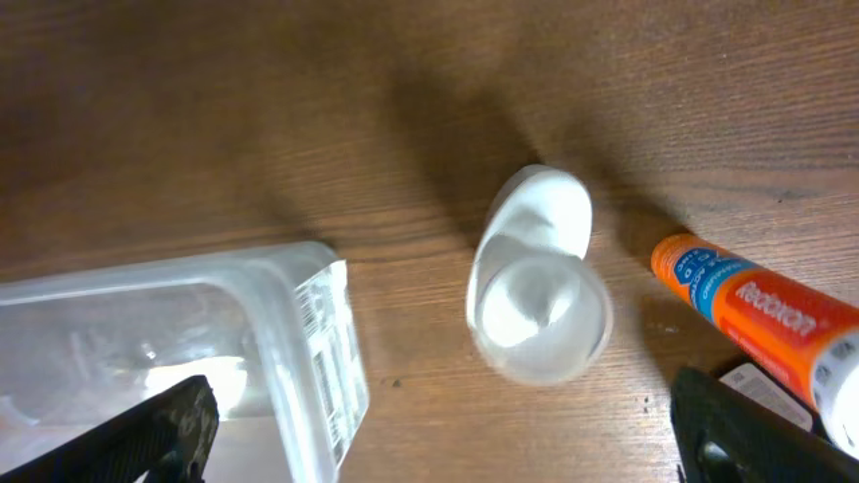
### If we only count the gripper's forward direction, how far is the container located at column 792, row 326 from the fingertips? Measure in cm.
Roughly 2.5 cm.

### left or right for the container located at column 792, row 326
Right.

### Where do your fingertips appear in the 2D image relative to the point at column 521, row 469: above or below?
Above.

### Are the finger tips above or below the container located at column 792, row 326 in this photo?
Below.

